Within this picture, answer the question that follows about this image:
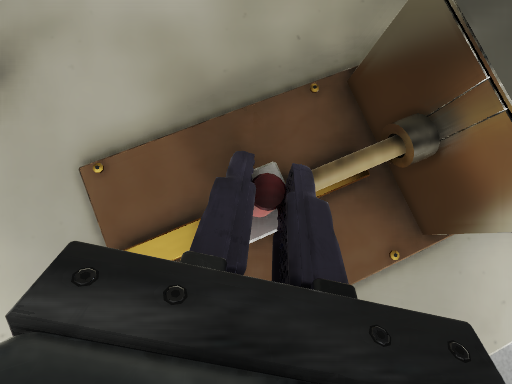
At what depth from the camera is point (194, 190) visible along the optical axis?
0.236 meters

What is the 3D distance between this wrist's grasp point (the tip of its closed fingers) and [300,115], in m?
0.123

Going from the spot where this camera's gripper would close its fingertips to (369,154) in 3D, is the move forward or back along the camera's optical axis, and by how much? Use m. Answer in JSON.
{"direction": "forward", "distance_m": 0.041}

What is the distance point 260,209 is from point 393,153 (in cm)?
11.3

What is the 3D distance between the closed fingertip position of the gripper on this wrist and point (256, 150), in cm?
9.8

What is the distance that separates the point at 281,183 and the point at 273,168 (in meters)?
0.044

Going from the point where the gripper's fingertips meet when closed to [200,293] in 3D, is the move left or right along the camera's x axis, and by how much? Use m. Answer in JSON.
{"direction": "left", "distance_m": 0.017}

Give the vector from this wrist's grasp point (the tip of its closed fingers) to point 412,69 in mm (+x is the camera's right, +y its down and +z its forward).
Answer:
(95, -74, 38)

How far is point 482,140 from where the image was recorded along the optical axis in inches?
6.51

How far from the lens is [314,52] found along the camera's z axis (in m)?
0.278

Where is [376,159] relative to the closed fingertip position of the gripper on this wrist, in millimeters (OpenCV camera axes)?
(73, -16, 42)

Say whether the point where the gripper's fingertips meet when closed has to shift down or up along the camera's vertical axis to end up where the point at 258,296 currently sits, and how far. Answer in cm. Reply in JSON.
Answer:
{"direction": "down", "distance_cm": 2.8}

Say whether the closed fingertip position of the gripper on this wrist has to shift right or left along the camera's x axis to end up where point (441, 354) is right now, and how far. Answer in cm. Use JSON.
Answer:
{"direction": "right", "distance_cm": 3.3}

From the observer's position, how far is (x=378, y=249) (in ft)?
0.796

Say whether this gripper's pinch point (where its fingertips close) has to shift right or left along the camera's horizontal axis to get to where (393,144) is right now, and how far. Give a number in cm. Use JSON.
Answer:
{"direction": "right", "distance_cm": 8.5}

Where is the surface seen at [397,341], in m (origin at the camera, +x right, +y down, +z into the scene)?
(0.029, 0.031, 0.062)

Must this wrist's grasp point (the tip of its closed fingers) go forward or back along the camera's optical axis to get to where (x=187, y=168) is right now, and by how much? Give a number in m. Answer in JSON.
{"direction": "forward", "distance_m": 0.085}

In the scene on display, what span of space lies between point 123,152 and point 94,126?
39mm

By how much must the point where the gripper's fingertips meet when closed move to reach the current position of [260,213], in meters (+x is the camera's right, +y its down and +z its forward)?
(-0.003, 0.016, 0.000)

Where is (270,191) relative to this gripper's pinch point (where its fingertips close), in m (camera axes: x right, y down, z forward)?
(0.001, 0.005, -0.016)
